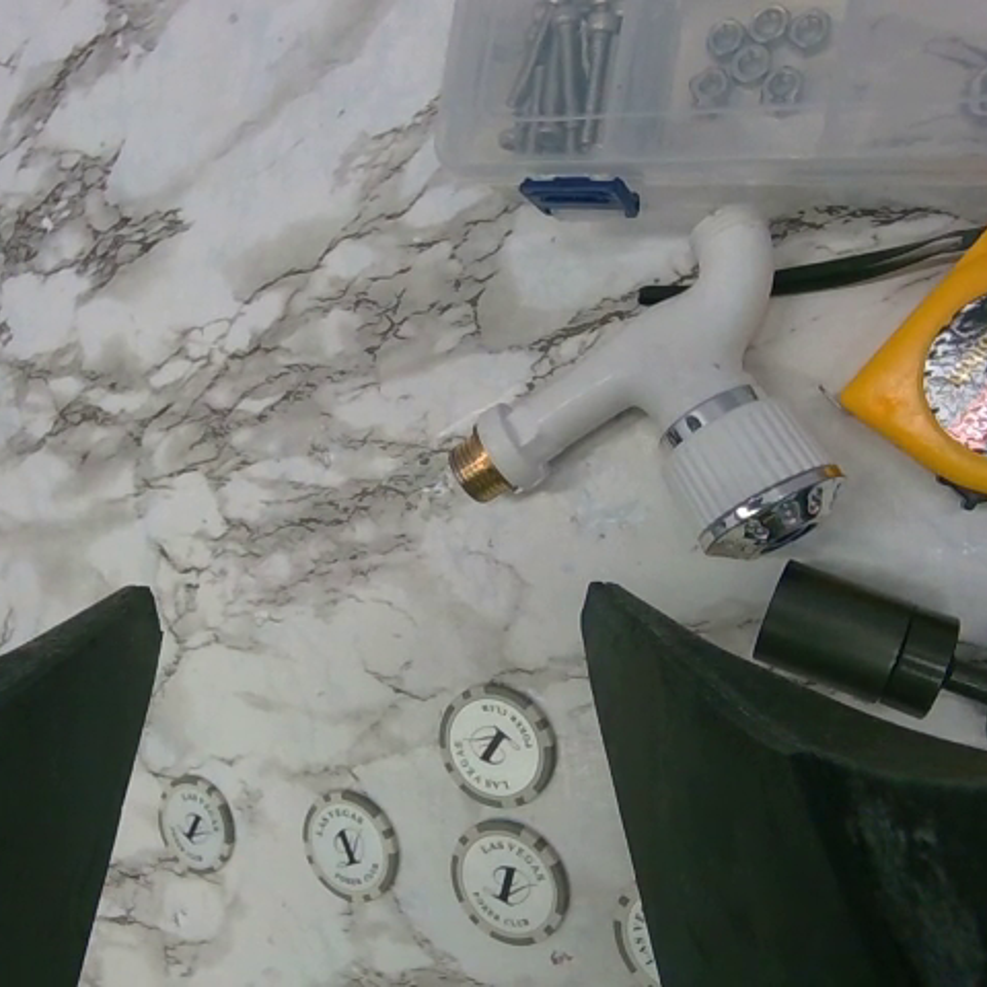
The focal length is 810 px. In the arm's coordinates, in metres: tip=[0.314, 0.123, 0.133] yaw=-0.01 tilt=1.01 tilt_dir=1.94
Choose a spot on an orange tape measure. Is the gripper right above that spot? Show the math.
Orange tape measure: at (973, 350)
Going straight down, the gripper lands at: (577, 570)
Error right in the image ≈ 0.102 m
Error up in the image ≈ 0.052 m
Image right, in the arm's axes = (cos(yaw), sin(yaw)) = (cos(-0.01), sin(-0.01)) = (1.000, -0.010)
Image up, in the arm's axes = (-sin(yaw), cos(yaw)) = (0.010, 1.000)
Move = error right * image right + error up * image up = 0.102 * (1.000, -0.010) + 0.052 * (0.010, 1.000) = (0.103, 0.051) m
Target = tip + move = (0.314, 0.123) + (0.103, 0.051) = (0.417, 0.174) m
Length of the move = sqrt(0.103^2 + 0.051^2) = 0.115 m
Lined up (within 0.02 m)? 0.115 >= 0.02, so no
